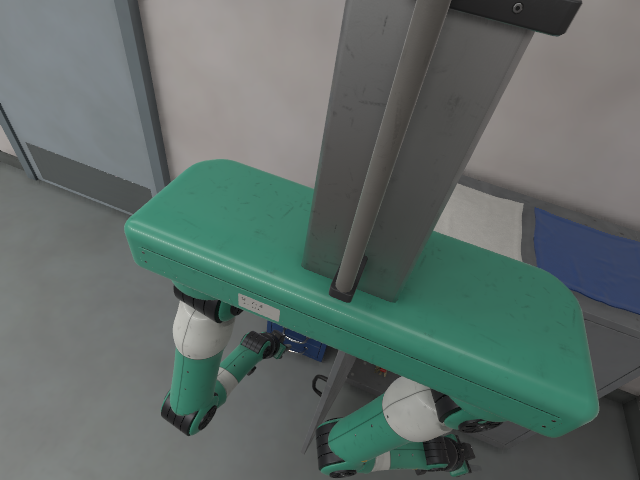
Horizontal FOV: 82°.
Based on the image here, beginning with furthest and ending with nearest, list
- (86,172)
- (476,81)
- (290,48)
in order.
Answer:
1. (86,172)
2. (290,48)
3. (476,81)

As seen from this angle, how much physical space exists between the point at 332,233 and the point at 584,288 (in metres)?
0.944

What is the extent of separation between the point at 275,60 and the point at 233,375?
1025 mm

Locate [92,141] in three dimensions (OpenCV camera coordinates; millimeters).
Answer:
(-1130, -489, 1831)

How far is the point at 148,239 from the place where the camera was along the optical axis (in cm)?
40.2

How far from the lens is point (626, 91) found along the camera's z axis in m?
0.986

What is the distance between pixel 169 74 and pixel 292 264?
4.539 ft

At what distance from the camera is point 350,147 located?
0.280m

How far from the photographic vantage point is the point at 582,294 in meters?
0.963

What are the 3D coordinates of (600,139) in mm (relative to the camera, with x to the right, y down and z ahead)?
(822, -294, 1080)

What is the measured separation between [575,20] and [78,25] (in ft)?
5.470

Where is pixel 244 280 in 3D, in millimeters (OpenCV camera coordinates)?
(-79, 42, 386)

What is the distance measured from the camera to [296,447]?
1434mm

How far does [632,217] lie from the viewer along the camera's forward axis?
1.192 meters

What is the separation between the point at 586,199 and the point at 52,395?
2.065 metres

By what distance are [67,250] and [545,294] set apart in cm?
216.6

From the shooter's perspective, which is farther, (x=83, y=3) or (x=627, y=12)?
(x=83, y=3)

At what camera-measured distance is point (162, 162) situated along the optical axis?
175.5cm

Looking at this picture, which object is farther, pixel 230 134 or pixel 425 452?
pixel 230 134

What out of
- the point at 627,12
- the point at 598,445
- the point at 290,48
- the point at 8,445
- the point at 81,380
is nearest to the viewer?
the point at 627,12

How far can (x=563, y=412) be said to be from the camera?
0.339 metres

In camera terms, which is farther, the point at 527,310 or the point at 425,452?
the point at 425,452

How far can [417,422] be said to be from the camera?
1.706ft
